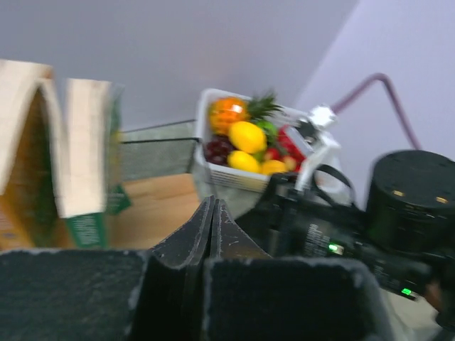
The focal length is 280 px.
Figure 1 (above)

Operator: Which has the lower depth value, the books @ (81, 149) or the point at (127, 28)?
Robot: books @ (81, 149)
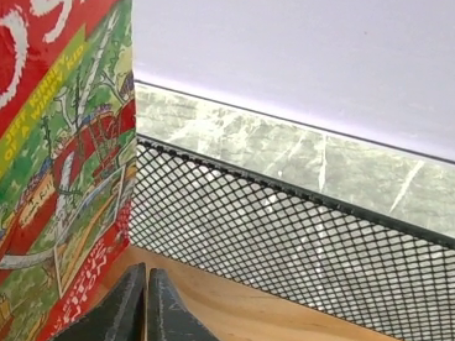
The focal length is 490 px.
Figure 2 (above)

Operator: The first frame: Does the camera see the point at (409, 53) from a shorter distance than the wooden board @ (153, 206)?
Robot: no
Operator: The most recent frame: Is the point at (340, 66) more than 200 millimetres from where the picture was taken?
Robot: yes
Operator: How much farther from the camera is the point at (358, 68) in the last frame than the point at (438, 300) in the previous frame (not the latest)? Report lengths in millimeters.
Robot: 227
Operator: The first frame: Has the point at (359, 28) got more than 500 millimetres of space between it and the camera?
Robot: yes
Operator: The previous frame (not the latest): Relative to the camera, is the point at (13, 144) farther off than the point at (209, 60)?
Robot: no
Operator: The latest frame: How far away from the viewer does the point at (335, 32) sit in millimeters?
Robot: 407
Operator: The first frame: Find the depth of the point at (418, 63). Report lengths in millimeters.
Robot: 601
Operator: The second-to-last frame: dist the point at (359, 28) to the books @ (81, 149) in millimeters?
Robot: 747
